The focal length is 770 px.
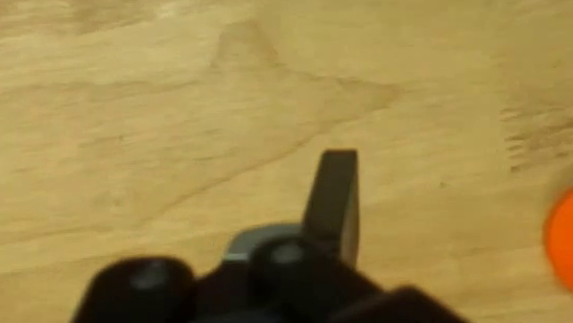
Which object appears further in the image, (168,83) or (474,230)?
(168,83)

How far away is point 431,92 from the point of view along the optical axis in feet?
0.84

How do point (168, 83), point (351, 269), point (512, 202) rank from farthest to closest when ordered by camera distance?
1. point (168, 83)
2. point (512, 202)
3. point (351, 269)

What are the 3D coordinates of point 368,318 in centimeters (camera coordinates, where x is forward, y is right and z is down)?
(9.4, 1.0, 1.9)

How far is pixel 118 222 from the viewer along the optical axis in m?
0.28

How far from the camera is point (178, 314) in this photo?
10.7cm

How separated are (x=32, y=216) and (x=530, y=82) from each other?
176 millimetres

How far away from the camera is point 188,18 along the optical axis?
273mm

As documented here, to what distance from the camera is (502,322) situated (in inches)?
9.82

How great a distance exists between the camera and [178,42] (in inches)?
10.77

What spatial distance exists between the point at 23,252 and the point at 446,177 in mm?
146

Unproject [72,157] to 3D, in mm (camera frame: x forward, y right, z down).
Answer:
(280, -72, -2)

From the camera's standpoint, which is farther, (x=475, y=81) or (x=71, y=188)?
(x=71, y=188)

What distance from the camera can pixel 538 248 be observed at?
0.25m

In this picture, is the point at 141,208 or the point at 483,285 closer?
the point at 483,285

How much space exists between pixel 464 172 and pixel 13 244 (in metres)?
0.16

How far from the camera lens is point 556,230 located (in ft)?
0.79

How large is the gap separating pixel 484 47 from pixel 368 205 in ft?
0.22

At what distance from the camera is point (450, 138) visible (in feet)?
0.83

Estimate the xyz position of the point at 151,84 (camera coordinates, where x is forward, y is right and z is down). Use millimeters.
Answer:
(275, -46, -27)

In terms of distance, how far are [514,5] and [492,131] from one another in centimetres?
4.4

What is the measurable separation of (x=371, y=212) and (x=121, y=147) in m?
0.09

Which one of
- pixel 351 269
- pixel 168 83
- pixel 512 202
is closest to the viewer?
pixel 351 269
